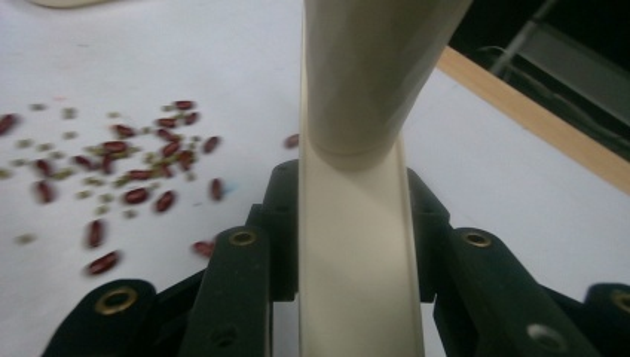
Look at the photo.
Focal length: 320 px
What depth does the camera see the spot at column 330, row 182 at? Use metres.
0.09 m.
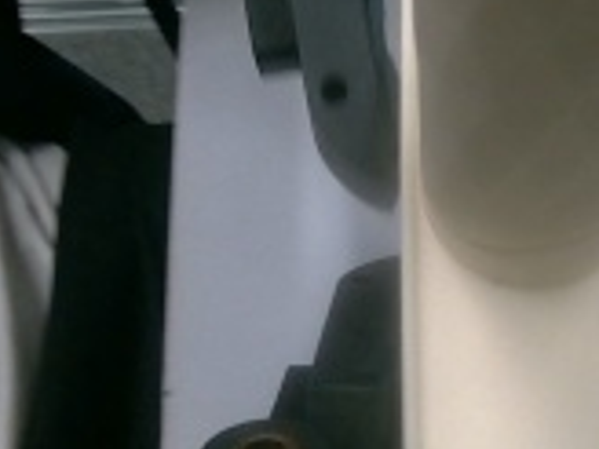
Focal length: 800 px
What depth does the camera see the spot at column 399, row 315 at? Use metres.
0.09 m.
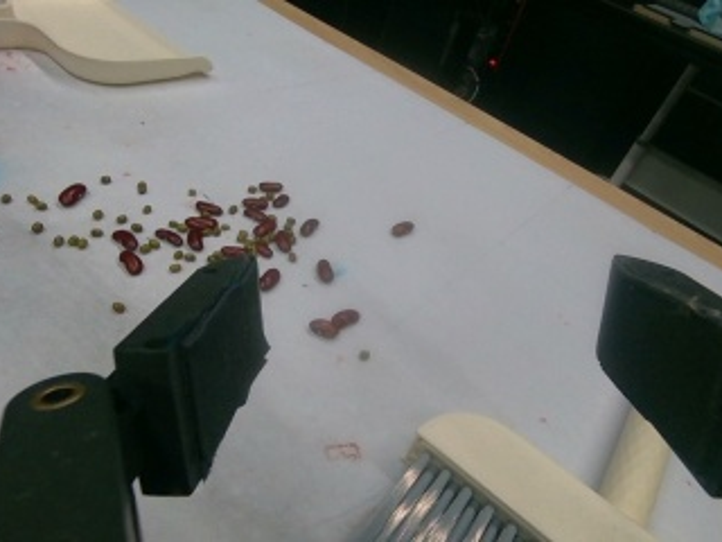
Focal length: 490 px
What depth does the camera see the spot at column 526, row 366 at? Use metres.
0.25 m.
